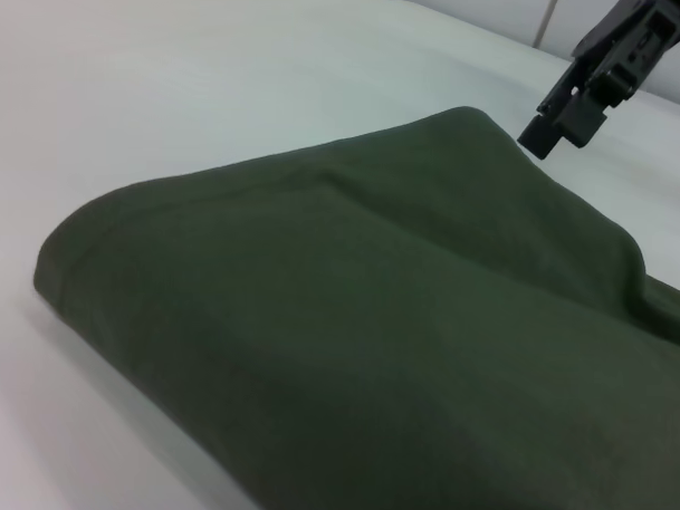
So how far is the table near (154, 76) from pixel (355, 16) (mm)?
313mm
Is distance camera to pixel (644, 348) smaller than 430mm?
yes
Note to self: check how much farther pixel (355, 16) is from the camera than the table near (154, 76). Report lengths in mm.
249mm
